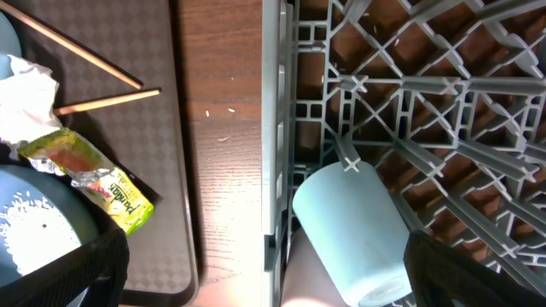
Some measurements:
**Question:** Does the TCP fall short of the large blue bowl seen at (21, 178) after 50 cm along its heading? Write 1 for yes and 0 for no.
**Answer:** 0

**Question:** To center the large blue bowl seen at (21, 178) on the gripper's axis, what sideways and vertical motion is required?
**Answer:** It's 11.0 in left and 3.3 in down.

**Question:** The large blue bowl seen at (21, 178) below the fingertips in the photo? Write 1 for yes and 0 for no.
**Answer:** 0.

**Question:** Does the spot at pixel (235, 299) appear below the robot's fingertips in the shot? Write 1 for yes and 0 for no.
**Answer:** 1.

